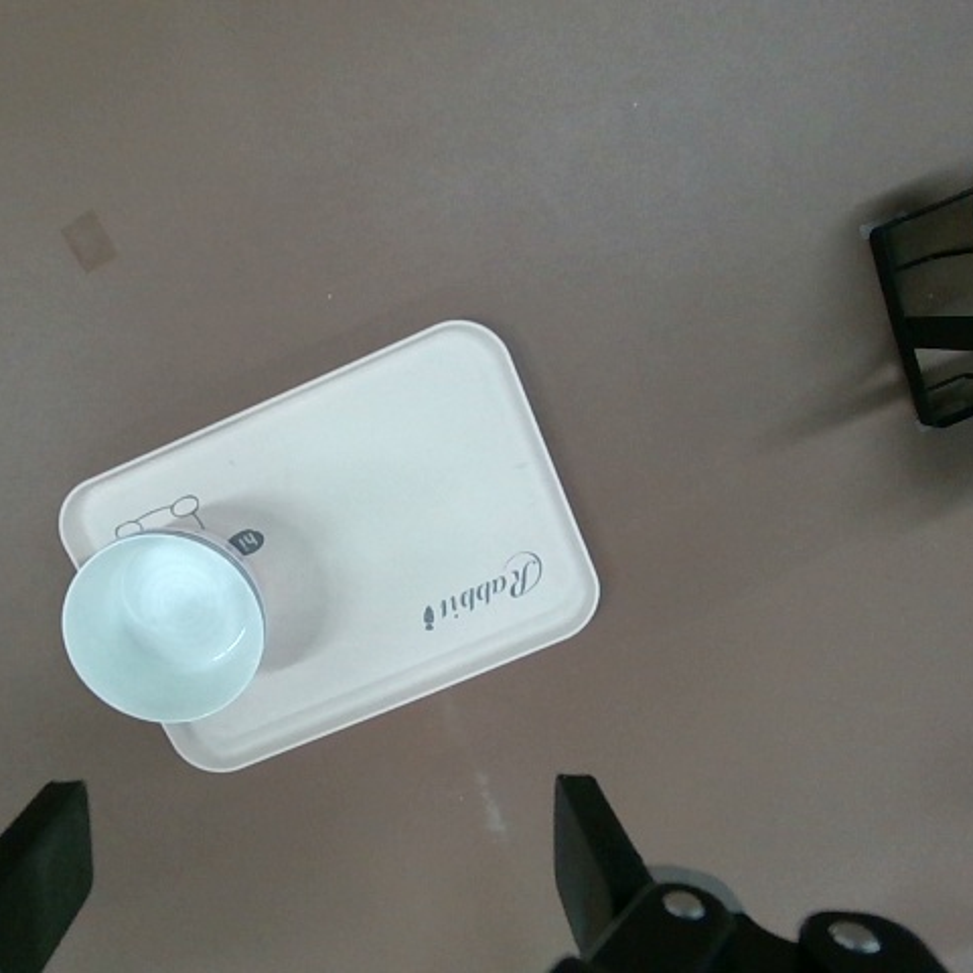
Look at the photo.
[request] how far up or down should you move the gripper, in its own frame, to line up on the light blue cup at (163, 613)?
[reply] Down 43 millimeters
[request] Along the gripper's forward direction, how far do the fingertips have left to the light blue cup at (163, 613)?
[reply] 338 millimeters
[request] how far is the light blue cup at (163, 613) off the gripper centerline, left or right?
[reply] Left 127 millimeters
